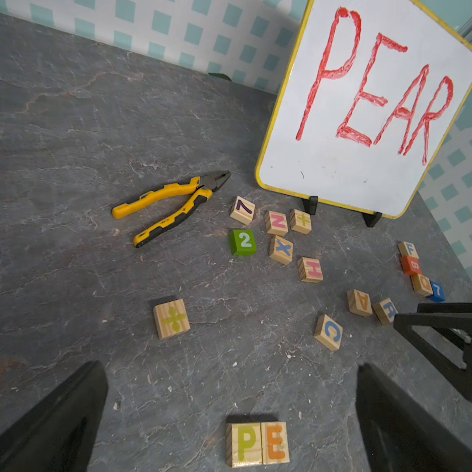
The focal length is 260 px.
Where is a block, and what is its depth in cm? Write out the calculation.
Location: (171, 317)
Endpoints: (155, 323), (187, 315)
Size in pixels = √((187 - 155)² + (323 - 315)²) = 33 px
Actual size ≈ 3.1 cm
Distance = focal length × actual size / size in pixels = 260 × 3.1 / 33 = 24.4 cm
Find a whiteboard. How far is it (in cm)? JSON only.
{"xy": [362, 172], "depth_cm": 44.6}
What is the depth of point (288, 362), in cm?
30.8
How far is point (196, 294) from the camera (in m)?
0.30
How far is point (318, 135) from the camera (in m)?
0.39
